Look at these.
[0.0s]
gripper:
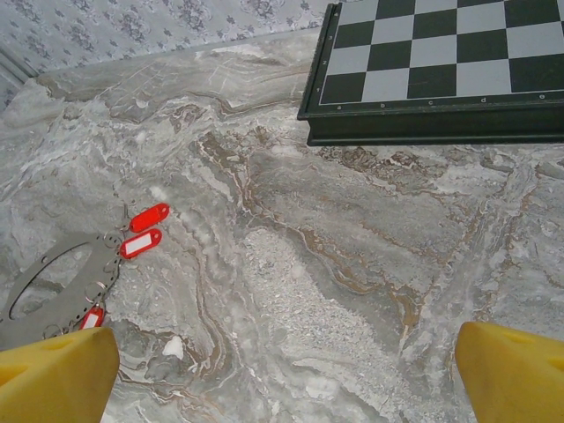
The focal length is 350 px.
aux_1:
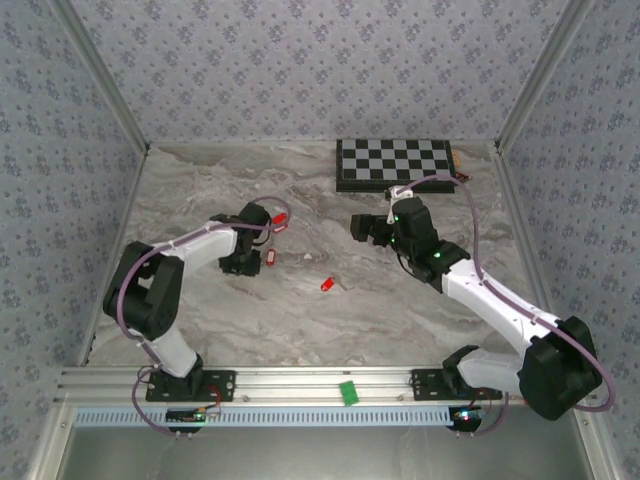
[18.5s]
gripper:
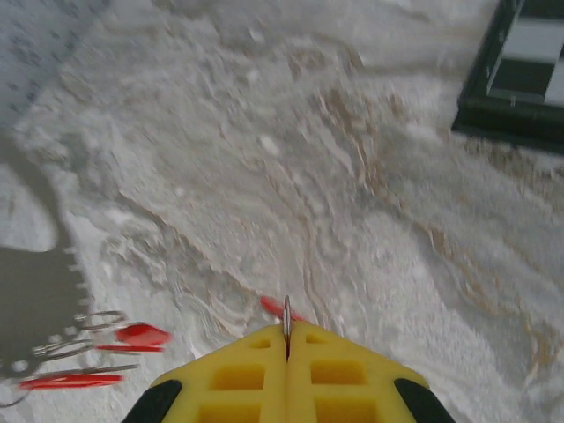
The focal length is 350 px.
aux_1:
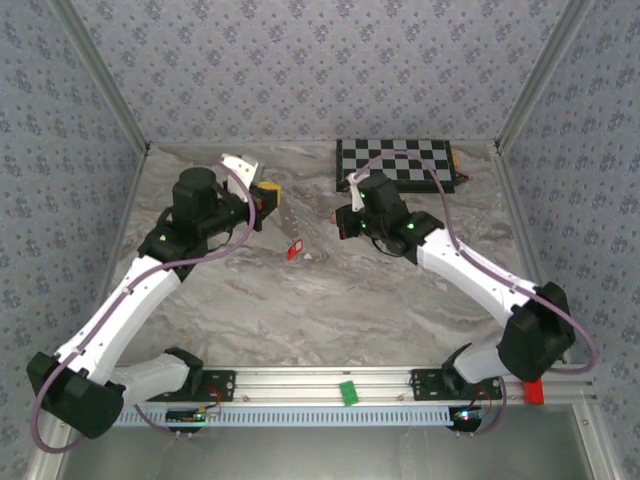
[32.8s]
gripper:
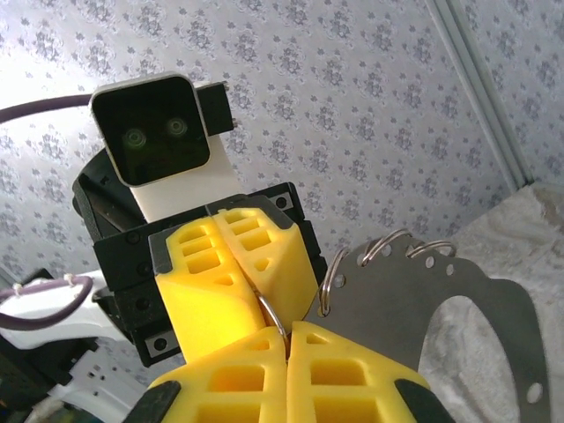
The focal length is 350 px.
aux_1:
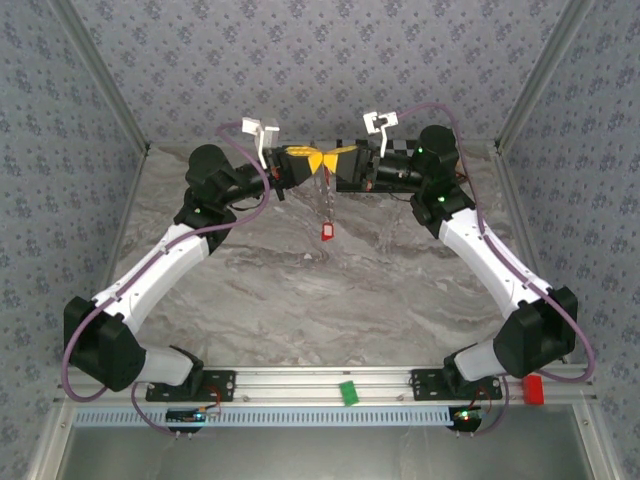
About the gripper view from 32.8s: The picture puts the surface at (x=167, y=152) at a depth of 15.5 centimeters.
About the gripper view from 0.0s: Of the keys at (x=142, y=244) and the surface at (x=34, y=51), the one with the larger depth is the surface at (x=34, y=51).
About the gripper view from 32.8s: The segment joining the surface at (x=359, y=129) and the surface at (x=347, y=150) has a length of 4.9 centimeters.
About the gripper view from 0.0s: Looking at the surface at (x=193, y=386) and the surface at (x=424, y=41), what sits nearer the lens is the surface at (x=193, y=386).
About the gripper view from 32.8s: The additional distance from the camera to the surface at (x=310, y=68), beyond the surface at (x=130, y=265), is 51.2 centimeters.
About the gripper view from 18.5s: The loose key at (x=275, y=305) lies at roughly 30.6 centimeters from the camera.
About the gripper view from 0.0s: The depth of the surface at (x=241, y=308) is 29.8 centimeters.
